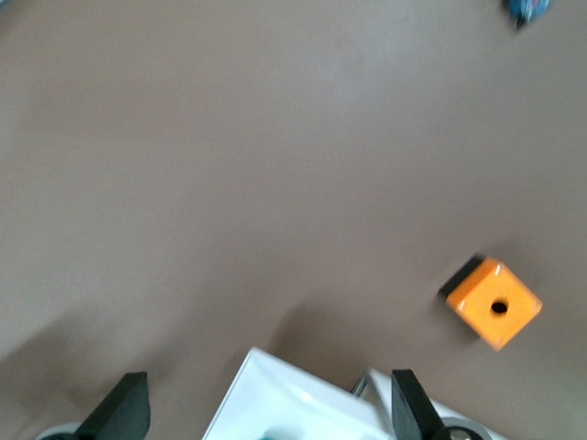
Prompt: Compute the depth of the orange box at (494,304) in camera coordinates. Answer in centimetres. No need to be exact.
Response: about 49 cm

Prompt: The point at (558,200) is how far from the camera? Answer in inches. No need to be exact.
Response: about 21 in

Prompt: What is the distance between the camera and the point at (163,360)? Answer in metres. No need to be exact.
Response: about 0.55 m

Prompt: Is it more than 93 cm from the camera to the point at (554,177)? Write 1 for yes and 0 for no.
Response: 0

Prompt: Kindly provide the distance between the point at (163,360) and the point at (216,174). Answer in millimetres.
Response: about 259 mm

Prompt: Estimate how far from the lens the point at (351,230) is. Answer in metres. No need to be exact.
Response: about 0.53 m

